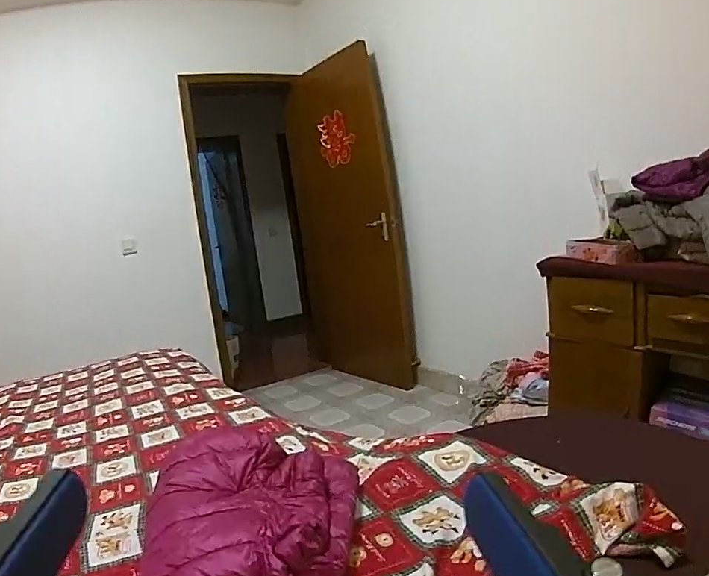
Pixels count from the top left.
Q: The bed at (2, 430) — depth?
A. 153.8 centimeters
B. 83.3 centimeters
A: B
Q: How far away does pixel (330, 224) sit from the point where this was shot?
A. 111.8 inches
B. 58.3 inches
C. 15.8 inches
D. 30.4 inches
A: A
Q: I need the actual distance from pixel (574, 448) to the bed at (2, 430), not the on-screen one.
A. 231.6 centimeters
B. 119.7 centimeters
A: B
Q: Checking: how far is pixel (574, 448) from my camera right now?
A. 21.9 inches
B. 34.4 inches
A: A
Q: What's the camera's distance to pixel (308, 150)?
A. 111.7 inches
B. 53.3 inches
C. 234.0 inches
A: A
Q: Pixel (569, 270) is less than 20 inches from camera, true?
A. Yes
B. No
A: B
